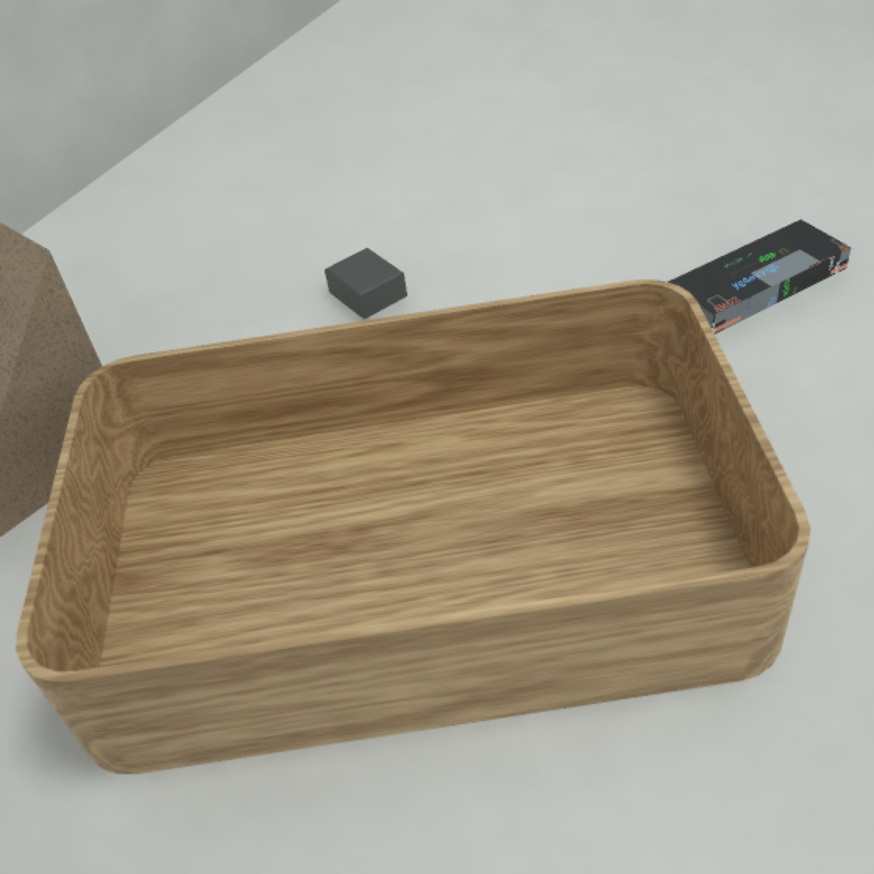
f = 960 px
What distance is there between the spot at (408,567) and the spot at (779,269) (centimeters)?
23.2
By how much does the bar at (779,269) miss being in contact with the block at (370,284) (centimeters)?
12.7
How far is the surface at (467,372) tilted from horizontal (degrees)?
90
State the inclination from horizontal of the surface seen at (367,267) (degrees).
0
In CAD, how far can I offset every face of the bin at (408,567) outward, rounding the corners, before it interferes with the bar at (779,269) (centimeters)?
4.4
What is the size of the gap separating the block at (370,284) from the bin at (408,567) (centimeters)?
7.6
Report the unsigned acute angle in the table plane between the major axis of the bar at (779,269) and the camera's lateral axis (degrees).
30
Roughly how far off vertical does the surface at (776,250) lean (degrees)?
90
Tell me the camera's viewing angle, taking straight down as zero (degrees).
46
